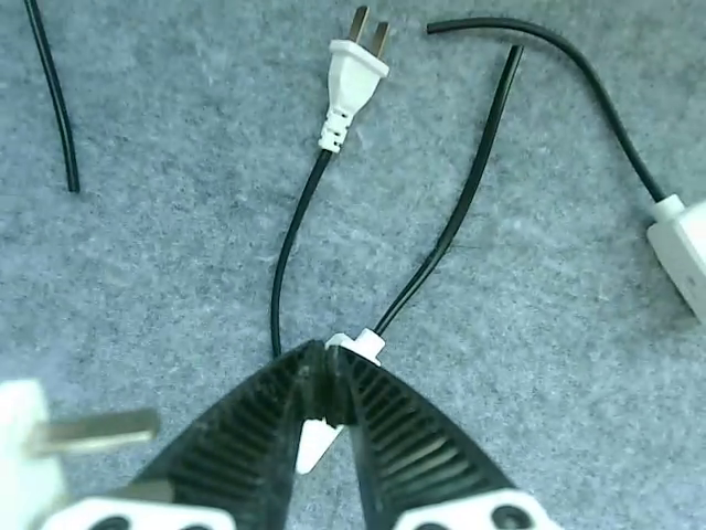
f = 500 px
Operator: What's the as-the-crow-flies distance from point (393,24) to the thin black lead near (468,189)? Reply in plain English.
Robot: Straight-line distance, point (393,24) to the thin black lead near (468,189): 7.5 cm.
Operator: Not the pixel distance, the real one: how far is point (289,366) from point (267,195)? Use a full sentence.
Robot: Point (289,366) and point (267,195) sit about 10.7 cm from each other.
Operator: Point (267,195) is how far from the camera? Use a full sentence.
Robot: The distance between the lens and point (267,195) is 20.7 cm.
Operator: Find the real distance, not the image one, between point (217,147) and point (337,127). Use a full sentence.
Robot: The straight-line distance between point (217,147) and point (337,127) is 5.1 cm.
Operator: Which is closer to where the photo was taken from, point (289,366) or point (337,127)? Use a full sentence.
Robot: The nearer to the camera, of point (289,366) and point (337,127), is point (289,366).
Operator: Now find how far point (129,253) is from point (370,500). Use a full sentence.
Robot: The distance of point (370,500) from point (129,253) is about 16.3 cm.
